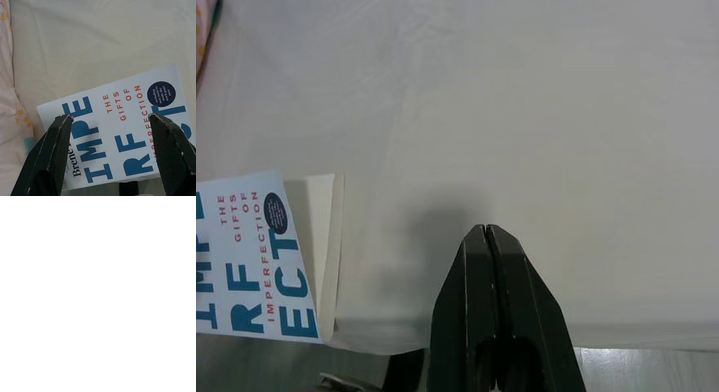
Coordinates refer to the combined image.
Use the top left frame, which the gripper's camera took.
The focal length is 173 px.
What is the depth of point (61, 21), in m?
0.36
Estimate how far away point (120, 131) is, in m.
0.25
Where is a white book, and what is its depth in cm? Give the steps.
Location: (122, 127)
Edge pixels: (105, 84), (134, 179)
Apparent size = sqrt((134 - 105)^2 + (179 - 84)^2) = 99 px
Real size: about 14.7 cm
Distance = focal length * real size / apparent size = 173 * 14.7 / 99 = 25.7 cm
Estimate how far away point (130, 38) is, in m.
0.32
